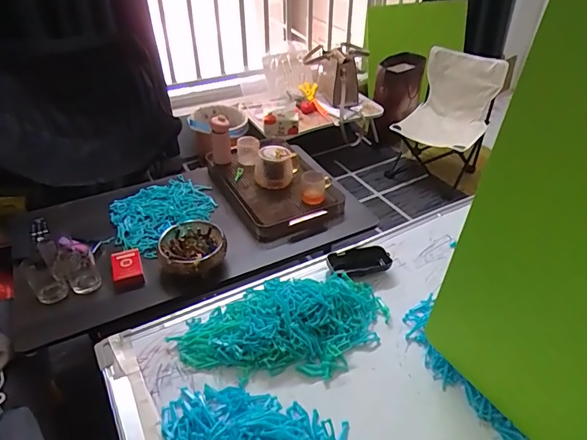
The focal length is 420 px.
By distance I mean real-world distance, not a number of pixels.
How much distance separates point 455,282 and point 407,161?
1.569 metres

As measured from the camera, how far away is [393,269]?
0.743m

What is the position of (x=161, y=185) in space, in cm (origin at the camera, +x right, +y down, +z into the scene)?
(-35.8, -9.3, 115.1)

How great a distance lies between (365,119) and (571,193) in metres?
1.518

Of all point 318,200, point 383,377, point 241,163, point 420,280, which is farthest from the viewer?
point 241,163

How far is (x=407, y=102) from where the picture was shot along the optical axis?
1.984 meters

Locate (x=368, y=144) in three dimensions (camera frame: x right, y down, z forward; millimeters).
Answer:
(376, -377, 2123)

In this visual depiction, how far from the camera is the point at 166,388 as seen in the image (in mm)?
555

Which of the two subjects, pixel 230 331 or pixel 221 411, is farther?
pixel 230 331

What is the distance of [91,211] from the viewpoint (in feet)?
3.834

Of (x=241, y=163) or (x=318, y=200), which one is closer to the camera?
(x=318, y=200)

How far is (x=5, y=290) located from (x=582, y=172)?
150.2 cm

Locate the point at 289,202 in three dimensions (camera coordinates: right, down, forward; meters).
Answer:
(-0.011, -0.043, 1.047)

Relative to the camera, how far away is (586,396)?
0.490 metres

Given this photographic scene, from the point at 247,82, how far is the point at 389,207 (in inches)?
34.97

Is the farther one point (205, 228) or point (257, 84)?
point (257, 84)

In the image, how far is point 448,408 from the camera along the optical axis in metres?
0.547

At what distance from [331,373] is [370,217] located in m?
0.518

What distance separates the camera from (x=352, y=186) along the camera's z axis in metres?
1.879

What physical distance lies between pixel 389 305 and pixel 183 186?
0.687 meters

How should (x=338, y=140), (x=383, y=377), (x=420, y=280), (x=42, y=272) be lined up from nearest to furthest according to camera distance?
(x=383, y=377) < (x=420, y=280) < (x=42, y=272) < (x=338, y=140)

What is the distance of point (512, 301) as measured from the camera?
51.1cm

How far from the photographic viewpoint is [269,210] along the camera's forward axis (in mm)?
1026
